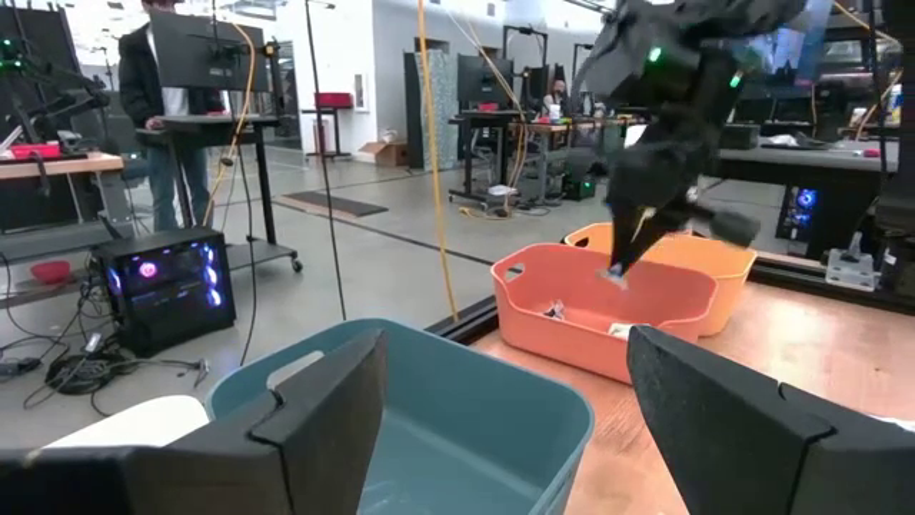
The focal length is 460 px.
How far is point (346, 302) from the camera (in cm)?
216.6
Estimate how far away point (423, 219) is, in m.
3.420
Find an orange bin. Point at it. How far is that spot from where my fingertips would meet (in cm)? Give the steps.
Where the fingertips would meet: pixel (504, 343), depth: about 11.0 cm
Orange bin: pixel (615, 309), depth: about 53.1 cm
Ahead = object depth - fingertip depth = 53.1 - 11.0 = 42.1 cm
Right of the fingertips: about 16.7 cm
Down from the fingertips: about 3.5 cm
Straight-line distance = sqrt(ahead^2 + right^2 + down^2) = sqrt(42.1^2 + 16.7^2 + 3.5^2) = 45.4 cm
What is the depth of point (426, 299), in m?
2.204
